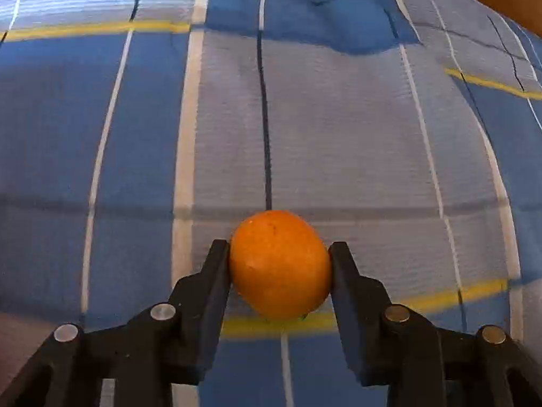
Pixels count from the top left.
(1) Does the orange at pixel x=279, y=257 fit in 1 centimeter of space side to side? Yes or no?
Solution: No
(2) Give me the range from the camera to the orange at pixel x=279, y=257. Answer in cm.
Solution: 9.8
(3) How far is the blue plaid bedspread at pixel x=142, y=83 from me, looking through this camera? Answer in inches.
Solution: 6.0
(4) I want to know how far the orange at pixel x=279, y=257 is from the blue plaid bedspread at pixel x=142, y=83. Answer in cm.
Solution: 11.2
